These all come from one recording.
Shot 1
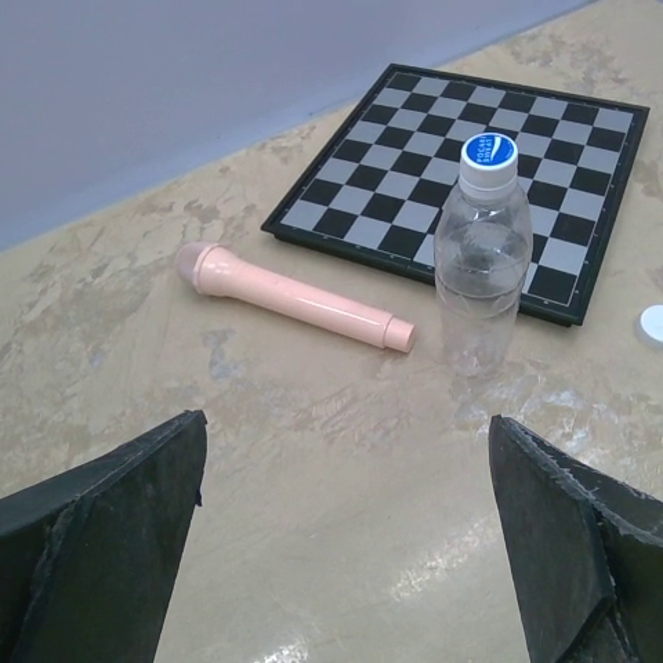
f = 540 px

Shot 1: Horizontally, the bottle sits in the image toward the right.
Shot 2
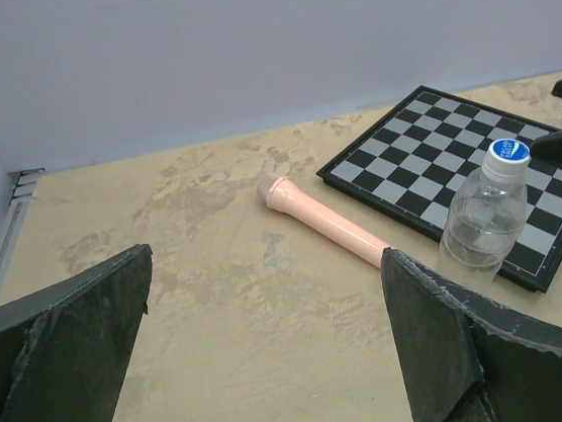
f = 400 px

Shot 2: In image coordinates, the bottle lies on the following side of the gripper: right.
